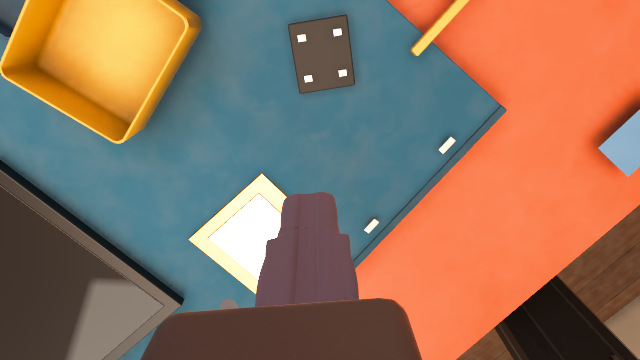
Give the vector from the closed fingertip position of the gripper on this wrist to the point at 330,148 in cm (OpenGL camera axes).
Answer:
(1.6, 4.9, -27.6)

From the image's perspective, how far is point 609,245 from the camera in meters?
1.425

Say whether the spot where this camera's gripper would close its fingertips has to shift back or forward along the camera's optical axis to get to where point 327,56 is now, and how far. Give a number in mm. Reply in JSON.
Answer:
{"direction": "forward", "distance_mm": 231}

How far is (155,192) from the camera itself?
1.499ft

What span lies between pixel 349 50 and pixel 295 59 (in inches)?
2.20

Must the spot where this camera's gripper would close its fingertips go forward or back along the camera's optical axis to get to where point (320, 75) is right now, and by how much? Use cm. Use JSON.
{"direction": "forward", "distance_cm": 23.8}

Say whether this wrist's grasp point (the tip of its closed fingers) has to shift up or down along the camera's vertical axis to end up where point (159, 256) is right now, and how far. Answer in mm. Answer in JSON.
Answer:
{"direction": "down", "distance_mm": 83}

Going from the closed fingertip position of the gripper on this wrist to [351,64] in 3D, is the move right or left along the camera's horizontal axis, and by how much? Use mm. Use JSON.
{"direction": "right", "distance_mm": 37}

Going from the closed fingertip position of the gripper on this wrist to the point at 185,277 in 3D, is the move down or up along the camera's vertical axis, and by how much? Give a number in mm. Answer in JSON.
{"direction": "down", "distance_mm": 113}

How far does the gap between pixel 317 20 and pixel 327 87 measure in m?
0.066

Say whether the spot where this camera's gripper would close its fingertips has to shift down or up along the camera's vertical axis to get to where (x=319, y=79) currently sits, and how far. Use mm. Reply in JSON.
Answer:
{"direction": "up", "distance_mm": 118}

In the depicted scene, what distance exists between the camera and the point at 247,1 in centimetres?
38.2

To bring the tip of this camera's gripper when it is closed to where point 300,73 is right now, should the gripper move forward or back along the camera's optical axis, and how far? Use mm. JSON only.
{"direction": "forward", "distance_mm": 237}

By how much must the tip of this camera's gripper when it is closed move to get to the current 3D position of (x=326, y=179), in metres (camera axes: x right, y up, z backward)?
(0.012, 0.014, -0.290)

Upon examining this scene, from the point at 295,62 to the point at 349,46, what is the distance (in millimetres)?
57

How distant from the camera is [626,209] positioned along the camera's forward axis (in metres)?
0.511

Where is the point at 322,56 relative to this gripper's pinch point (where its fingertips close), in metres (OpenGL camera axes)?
(0.007, 0.139, -0.231)

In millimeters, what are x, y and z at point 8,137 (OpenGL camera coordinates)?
(-339, 46, -425)

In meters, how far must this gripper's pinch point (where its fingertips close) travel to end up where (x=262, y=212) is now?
0.307

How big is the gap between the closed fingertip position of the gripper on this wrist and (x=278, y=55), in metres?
0.277
